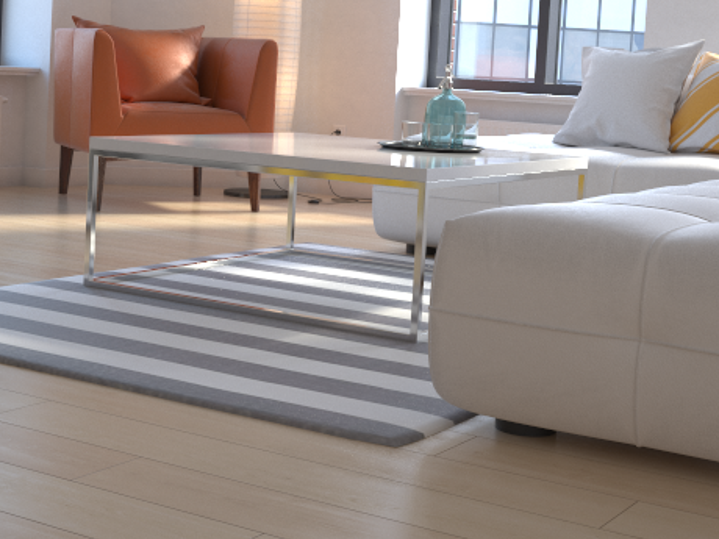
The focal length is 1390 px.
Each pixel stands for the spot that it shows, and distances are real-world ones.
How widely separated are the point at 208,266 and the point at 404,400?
1.76 m

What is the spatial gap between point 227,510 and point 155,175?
535 cm

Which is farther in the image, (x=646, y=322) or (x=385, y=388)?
(x=385, y=388)

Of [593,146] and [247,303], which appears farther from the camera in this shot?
[593,146]

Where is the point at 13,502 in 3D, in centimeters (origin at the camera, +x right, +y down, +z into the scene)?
(-52, 35, 211)

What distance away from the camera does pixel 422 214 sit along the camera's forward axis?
11.2 ft

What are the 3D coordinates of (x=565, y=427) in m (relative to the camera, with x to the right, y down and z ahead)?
(0.37, 0.28, 2.56)

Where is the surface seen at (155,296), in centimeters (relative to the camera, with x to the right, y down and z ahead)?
(-57, 7, 387)

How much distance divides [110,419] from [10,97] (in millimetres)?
4545

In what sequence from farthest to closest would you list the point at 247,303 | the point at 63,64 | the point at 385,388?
the point at 63,64
the point at 247,303
the point at 385,388

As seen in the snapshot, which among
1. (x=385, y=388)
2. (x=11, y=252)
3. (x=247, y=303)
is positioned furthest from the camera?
(x=11, y=252)

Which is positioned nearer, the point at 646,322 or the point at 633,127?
the point at 646,322

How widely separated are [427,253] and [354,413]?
253 centimetres

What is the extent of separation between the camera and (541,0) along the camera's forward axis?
7.07 m

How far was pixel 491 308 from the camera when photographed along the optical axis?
258 cm

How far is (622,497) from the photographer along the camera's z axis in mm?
2344

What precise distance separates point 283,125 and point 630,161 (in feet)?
8.64

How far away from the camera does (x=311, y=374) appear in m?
3.05

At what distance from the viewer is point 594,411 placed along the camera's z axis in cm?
252

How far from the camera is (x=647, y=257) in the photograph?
2451mm

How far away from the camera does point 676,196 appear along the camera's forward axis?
3.12 metres

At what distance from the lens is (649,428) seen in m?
2.48

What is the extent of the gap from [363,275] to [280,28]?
106 inches
